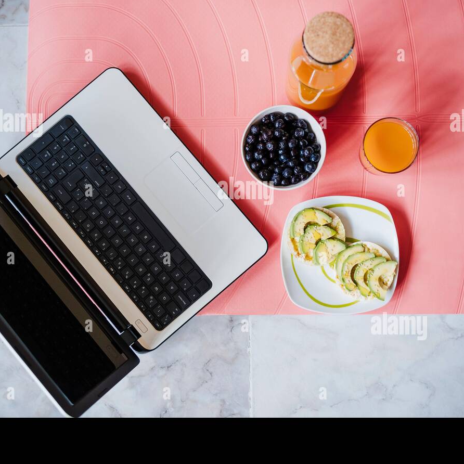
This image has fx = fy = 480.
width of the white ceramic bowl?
The true width of the white ceramic bowl is 13.1 centimetres.
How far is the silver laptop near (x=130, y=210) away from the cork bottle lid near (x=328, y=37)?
A straight line from the silver laptop near (x=130, y=210) to the cork bottle lid near (x=328, y=37) would be 39.5 centimetres long.
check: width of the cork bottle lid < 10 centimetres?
yes
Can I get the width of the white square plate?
The breadth of the white square plate is about 20.8 centimetres.
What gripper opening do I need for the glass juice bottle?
The span of the glass juice bottle from edge to edge is 9.2 centimetres.
